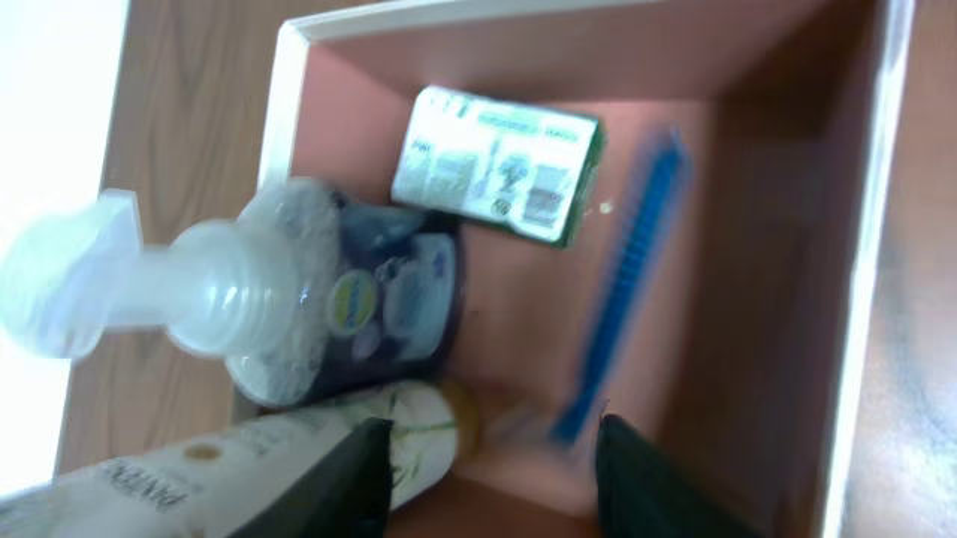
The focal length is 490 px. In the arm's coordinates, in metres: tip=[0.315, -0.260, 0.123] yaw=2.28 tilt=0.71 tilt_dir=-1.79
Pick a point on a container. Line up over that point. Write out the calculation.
Container: at (769, 75)
Spot straight below the gripper: (614, 375)
Gap right in the picture ≈ 0.060 m
Gap up in the picture ≈ 0.109 m
Picture right, in the arm's axes = (cos(yaw), sin(yaw)) = (cos(2.28), sin(2.28)) = (-0.651, 0.759)
Picture up, in the arm's axes = (-sin(yaw), cos(yaw)) = (-0.759, -0.651)
Move = gap right × picture right + gap up × picture up = 0.060 × (-0.651, 0.759) + 0.109 × (-0.759, -0.651) = (-0.122, -0.025) m
Target = tip + move = (0.315, -0.260) + (-0.122, -0.025) = (0.193, -0.285) m
Length of the move = √((-0.122)² + (-0.025)²) = 0.125 m
Already lined up (within 0.02 m)? 0.125 ≥ 0.02, so no
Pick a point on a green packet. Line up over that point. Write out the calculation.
Green packet: at (500, 159)
Spot straight below the gripper: (614, 375)
Gap right in the picture ≈ -0.040 m
Gap up in the picture ≈ 0.091 m
Picture right, in the arm's axes = (cos(yaw), sin(yaw)) = (cos(2.28), sin(2.28)) = (-0.651, 0.759)
Picture up, in the arm's axes = (-sin(yaw), cos(yaw)) = (-0.759, -0.651)
Move = gap right × picture right + gap up × picture up = -0.040 × (-0.651, 0.759) + 0.091 × (-0.759, -0.651) = (-0.043, -0.090) m
Target = tip + move = (0.315, -0.260) + (-0.043, -0.090) = (0.272, -0.350) m
Length of the move = √((-0.043)² + (-0.090)²) = 0.100 m
Already lined up (within 0.02 m)? 0.100 ≥ 0.02, so no
